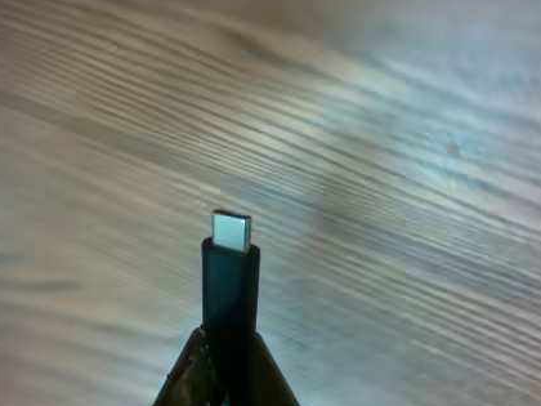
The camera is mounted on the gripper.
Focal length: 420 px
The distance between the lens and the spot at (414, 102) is 189 mm.
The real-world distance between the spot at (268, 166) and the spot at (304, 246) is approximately 42 mm.
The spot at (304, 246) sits 203 mm from the camera.
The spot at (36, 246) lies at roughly 233 mm from the camera.
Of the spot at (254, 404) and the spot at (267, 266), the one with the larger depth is the spot at (267, 266).
